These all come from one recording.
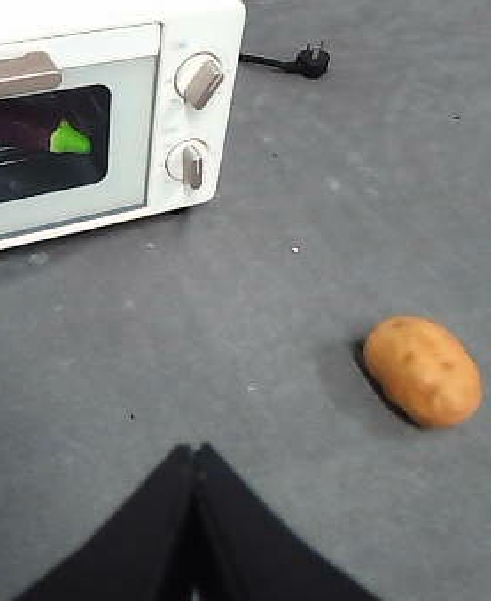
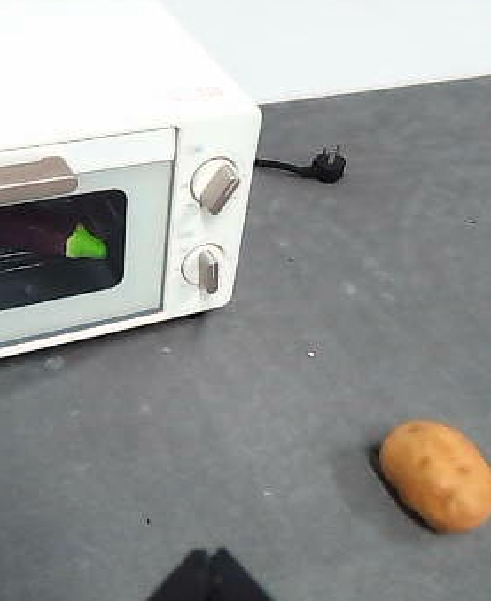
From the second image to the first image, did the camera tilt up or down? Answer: Down.
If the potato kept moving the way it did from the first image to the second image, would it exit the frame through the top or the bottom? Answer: The bottom.
